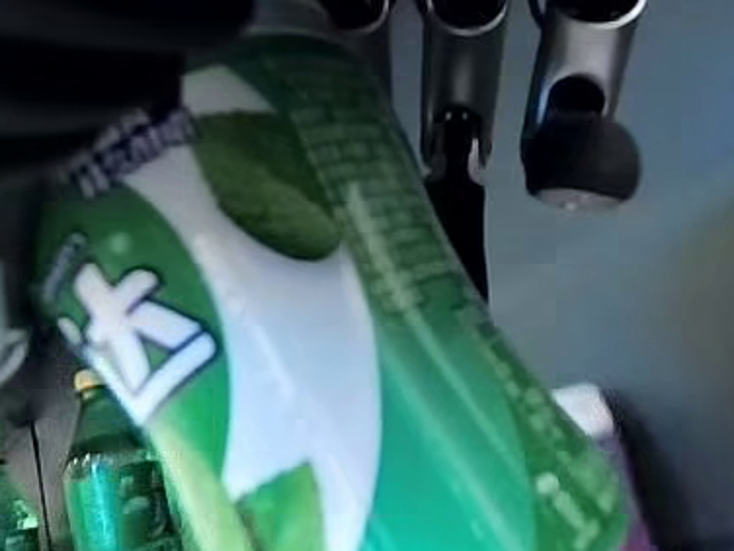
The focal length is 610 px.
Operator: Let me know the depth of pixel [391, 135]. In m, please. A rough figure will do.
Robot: 0.08
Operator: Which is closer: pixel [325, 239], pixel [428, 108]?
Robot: pixel [325, 239]
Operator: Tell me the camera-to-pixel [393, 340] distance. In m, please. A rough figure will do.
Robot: 0.06
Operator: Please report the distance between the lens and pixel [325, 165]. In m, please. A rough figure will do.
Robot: 0.07
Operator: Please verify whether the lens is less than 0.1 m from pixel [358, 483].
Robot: yes
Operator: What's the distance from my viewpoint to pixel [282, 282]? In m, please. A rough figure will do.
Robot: 0.06
